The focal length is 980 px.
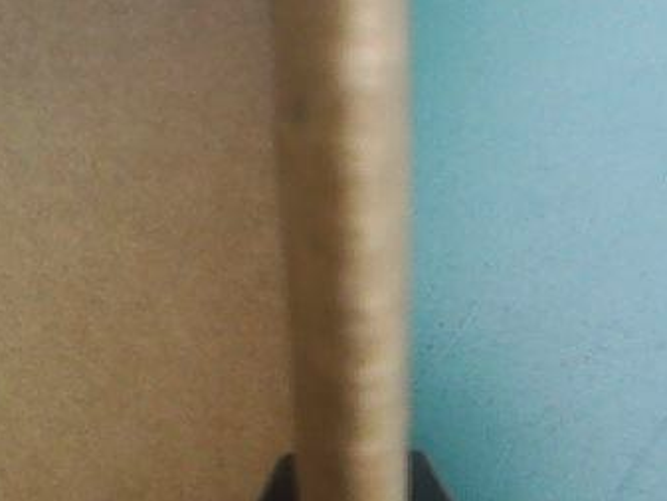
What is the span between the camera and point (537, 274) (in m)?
0.388

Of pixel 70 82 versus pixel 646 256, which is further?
pixel 646 256

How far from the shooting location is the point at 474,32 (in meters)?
0.423

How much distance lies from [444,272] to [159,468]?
0.794 ft

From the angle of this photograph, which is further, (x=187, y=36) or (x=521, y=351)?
(x=521, y=351)

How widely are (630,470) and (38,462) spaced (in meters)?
0.255

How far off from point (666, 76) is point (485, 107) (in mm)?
73

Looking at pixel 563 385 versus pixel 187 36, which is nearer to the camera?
pixel 187 36

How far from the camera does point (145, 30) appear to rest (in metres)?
0.155

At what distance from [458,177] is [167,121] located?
0.260 m

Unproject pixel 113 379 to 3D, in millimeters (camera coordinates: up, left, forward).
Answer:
(-22, 37, 164)

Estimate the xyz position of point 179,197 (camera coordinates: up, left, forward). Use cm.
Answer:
(0.9, 2.5, 15.9)

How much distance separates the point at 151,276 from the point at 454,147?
265 millimetres

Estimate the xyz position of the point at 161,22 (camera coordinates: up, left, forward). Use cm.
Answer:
(3.6, 2.7, 15.4)

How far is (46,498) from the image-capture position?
16.7 centimetres

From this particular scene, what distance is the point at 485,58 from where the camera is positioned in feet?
1.372

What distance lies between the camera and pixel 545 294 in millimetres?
385

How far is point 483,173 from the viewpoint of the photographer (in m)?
0.403

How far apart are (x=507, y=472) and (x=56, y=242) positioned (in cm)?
24.9

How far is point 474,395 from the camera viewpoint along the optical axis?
14.87 inches

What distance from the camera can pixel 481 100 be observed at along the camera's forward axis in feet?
1.355
